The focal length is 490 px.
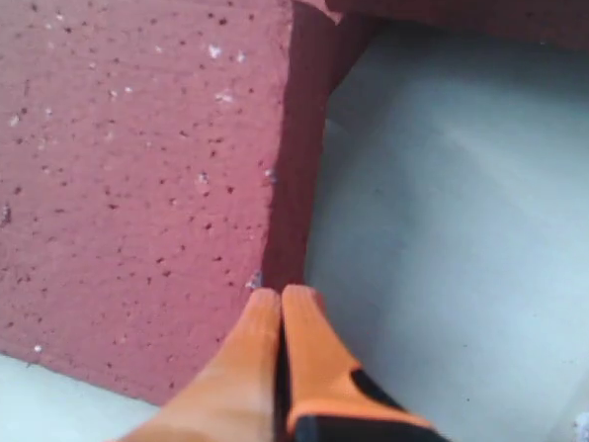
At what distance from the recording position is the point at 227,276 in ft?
0.46

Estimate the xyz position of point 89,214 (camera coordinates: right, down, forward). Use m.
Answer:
(-0.063, -0.002, 0.150)

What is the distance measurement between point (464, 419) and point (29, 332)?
160mm

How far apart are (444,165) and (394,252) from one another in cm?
4.1

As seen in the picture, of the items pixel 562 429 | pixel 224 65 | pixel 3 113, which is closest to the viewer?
pixel 224 65

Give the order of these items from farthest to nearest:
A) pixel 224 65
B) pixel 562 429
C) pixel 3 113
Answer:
pixel 562 429
pixel 3 113
pixel 224 65

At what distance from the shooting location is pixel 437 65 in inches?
8.09

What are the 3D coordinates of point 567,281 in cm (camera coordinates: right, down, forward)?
(10.4, 2.3, 19.2)

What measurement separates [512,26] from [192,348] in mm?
133

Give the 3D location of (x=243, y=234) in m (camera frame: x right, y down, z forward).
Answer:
(-0.014, 0.004, 0.138)

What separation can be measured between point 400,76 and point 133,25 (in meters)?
0.12

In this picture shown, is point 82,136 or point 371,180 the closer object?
point 82,136

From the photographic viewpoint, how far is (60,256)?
0.15 metres

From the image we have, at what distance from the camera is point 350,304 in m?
0.20

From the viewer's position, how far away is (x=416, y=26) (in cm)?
20.8

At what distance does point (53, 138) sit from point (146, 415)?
0.410 feet

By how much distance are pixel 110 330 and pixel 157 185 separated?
4.9 cm

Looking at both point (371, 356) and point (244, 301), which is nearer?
point (244, 301)

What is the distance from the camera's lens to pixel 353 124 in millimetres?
208

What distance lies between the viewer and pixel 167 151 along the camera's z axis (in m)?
0.14

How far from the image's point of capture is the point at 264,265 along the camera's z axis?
5.45 inches

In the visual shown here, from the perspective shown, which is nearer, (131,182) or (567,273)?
(131,182)

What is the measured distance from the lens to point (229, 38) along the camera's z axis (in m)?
0.13
